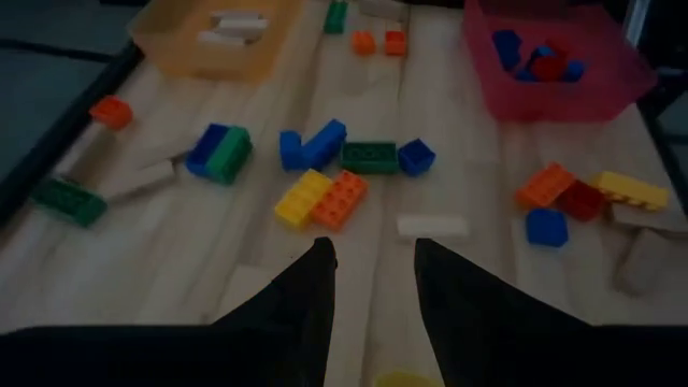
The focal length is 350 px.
> Robot, how far are your fingertips from the tan wooden block at 132,182, in inches? A rough figure will do.
It measures 14 inches.
> Are the gripper fingertips closer than 5 inches to the green brick at 230,155? Reply YES or NO.
NO
> Tell me the along-axis distance from the gripper's tips to the green block at 369,157. Give it in inches. A rough figure will do.
The green block at 369,157: 11 inches.
